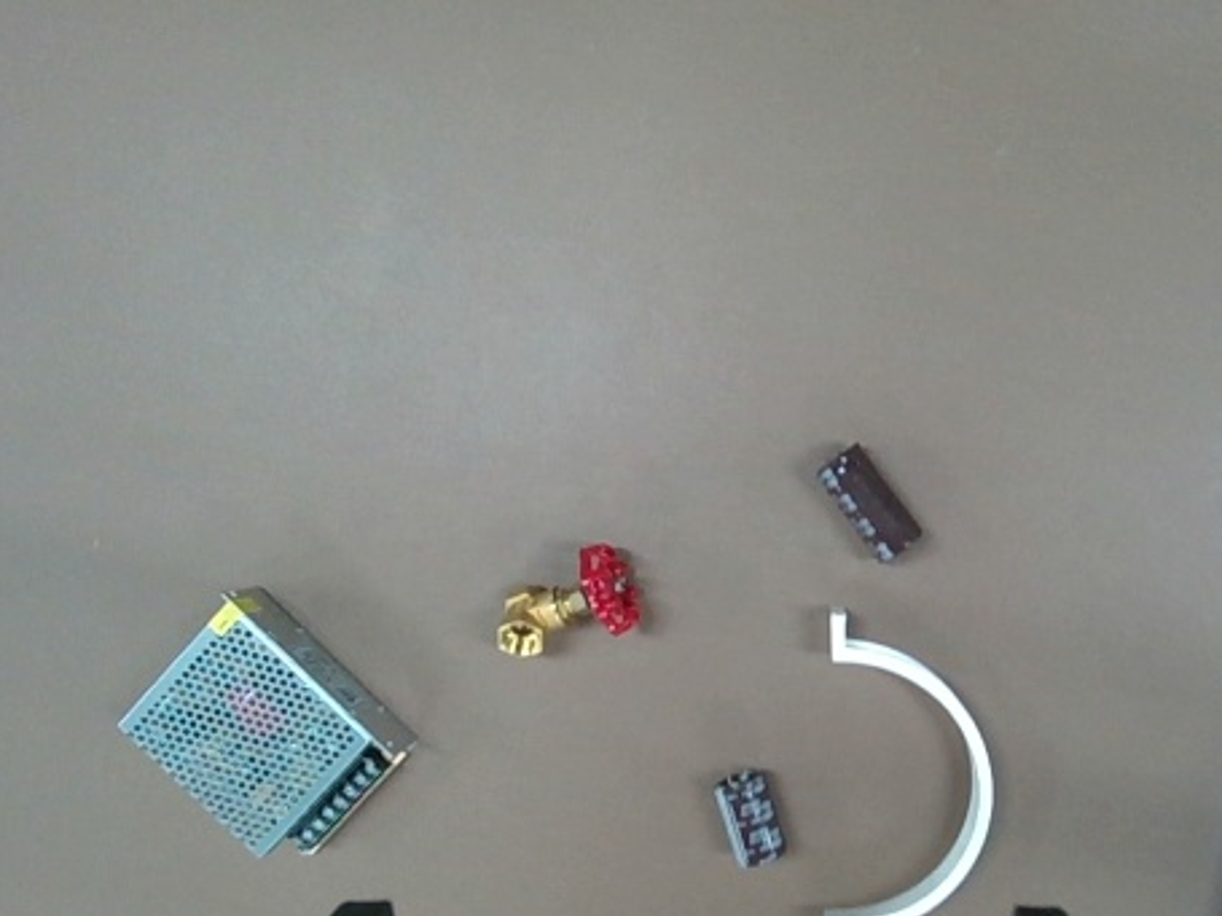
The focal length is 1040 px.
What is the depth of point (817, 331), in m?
0.572
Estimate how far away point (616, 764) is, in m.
0.599
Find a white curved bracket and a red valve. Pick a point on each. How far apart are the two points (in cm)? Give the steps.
White curved bracket: at (935, 887), depth ≈ 57.7 cm
Red valve: at (608, 584), depth ≈ 54.7 cm
Offset in the image plane ≈ 24.5 cm
Depth offset = 57.7 - 54.7 = 3.0 cm
Straight-line distance = √(offset in the image plane² + depth offset²) = √(24.5² + 3.0²) = 24.7 cm
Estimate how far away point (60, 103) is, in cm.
57.7
